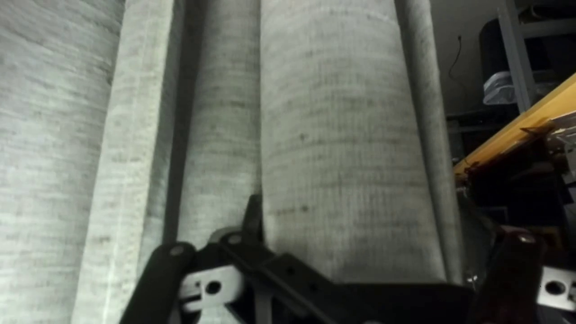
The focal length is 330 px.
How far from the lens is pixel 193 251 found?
11.0 centimetres

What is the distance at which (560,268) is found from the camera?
0.359 feet

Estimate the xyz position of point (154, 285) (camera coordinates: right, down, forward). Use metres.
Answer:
(-0.038, 0.034, 0.093)

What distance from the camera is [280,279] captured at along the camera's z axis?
0.088 metres

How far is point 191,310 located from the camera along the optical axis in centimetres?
11.0

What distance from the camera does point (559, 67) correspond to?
6.510 feet

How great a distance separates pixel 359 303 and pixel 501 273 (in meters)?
0.043

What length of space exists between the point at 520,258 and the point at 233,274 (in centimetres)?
8.8

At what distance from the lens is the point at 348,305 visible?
76 mm

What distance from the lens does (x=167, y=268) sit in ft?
0.326

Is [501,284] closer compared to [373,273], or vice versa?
[501,284]

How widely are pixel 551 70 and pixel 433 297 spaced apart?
2529 mm

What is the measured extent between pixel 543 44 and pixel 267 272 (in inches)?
103.78

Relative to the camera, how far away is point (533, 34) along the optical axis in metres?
2.060

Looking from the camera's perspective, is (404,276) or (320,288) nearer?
(320,288)

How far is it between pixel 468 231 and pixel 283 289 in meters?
0.090

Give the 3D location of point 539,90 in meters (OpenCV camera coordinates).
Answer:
(1.500, -0.442, 1.981)

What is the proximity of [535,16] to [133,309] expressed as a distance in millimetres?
2801

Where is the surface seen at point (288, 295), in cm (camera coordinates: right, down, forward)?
(0.0, 3.4, 8.4)

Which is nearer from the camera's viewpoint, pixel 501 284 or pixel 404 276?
pixel 501 284

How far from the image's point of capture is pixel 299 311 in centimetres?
8.1
